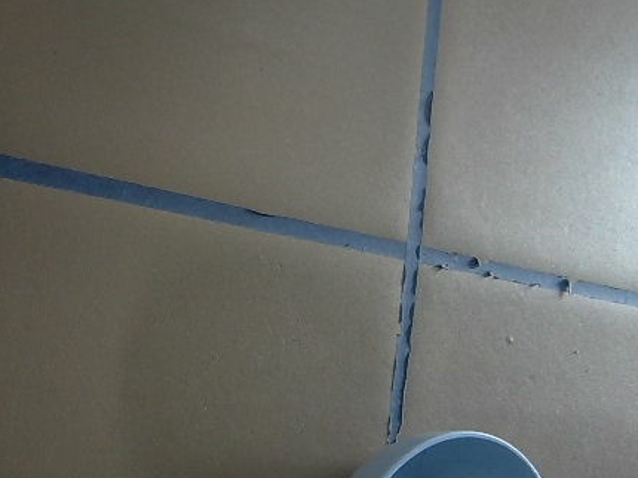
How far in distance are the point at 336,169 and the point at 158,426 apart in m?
0.161

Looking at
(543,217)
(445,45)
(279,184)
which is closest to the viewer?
(279,184)

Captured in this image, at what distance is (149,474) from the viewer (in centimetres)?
31.6

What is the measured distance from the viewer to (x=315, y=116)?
37.3cm

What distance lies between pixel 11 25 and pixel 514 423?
0.353m

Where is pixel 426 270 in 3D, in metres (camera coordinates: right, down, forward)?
(0.062, 0.018, 0.403)

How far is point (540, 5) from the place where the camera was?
466mm

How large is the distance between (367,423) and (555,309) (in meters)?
0.158

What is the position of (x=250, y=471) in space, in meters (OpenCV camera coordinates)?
(-0.034, 0.114, 0.341)

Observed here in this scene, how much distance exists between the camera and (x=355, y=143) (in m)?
0.384

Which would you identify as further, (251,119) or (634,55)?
(634,55)

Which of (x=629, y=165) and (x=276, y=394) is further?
(x=629, y=165)

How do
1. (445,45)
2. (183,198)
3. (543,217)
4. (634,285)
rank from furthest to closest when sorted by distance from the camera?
1. (634,285)
2. (543,217)
3. (445,45)
4. (183,198)

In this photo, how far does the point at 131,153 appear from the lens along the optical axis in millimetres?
321

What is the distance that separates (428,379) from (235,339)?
0.402ft

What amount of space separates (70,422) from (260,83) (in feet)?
0.616

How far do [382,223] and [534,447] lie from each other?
176mm

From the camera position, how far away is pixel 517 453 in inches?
14.10

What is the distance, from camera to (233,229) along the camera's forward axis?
0.345m

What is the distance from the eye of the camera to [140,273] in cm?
32.0

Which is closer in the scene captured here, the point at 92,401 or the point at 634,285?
the point at 92,401

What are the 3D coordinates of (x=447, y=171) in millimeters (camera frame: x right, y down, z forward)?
(77, -41, 416)

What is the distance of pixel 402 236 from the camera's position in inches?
15.61
